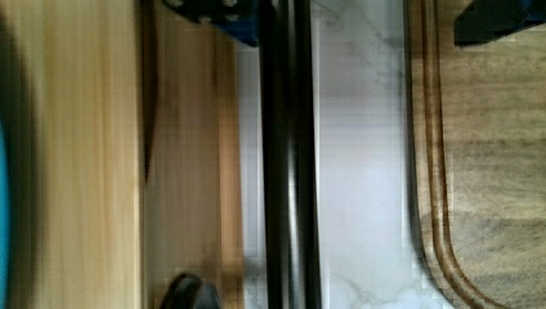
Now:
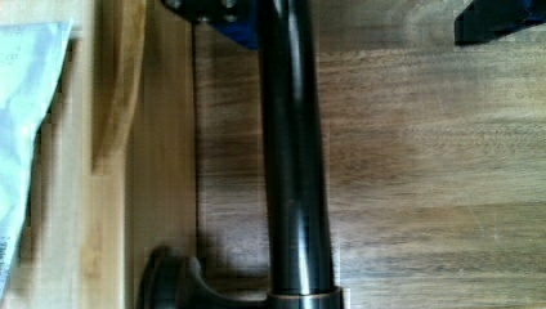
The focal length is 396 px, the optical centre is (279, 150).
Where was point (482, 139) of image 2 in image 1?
out of view
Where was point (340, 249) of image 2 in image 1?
out of view
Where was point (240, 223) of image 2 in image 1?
out of view
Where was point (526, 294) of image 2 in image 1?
out of view
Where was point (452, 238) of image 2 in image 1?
out of view
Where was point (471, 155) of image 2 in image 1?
out of view
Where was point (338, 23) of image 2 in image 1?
out of view
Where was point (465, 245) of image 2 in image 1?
out of view
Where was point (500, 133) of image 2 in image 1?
out of view
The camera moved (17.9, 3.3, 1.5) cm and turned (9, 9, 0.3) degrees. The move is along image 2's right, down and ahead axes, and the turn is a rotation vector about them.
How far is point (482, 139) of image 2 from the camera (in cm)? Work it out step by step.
Same point in image 1: out of view, so can't triangulate
Estimated depth ≈ 21.0 cm
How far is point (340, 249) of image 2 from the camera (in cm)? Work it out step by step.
Same point in image 1: out of view, so can't triangulate
Estimated depth ≈ 19.9 cm
